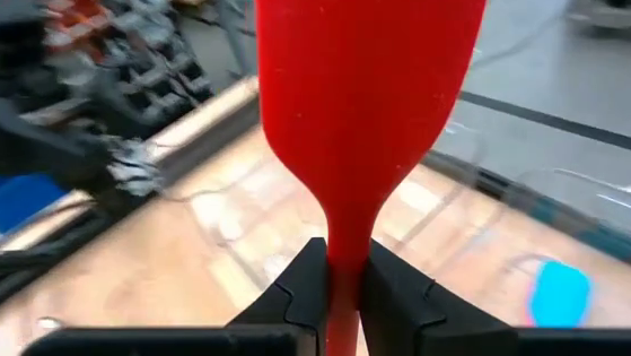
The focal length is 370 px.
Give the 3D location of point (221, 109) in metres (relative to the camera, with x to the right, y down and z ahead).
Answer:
(-0.190, -0.138, 0.732)

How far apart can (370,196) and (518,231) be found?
376 mm

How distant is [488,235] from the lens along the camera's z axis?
15.61 inches

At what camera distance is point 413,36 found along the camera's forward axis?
0.063 m

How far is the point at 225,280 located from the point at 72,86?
268mm

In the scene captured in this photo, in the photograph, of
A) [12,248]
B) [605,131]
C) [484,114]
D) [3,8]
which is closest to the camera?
[3,8]

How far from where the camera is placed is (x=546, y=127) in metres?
1.623

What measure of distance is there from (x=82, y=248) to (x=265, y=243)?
0.326m

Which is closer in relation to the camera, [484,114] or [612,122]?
[612,122]

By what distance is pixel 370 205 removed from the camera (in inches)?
3.14

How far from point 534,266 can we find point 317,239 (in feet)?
1.116

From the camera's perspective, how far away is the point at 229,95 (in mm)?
771

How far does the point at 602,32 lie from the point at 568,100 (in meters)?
0.616

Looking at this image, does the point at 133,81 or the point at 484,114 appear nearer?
the point at 484,114

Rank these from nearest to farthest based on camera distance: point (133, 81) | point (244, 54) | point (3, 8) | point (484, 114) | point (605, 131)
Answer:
1. point (3, 8)
2. point (605, 131)
3. point (484, 114)
4. point (133, 81)
5. point (244, 54)

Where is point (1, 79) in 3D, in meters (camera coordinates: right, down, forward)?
(-0.244, -0.076, 0.274)

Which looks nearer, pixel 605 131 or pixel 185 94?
pixel 605 131

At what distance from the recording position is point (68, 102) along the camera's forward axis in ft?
0.999

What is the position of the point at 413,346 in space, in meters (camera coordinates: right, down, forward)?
(0.016, 0.028, 0.060)

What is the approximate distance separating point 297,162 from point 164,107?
7.368 feet

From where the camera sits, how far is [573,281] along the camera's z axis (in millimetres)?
326

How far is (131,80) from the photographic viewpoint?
1992mm

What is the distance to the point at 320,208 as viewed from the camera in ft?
1.614
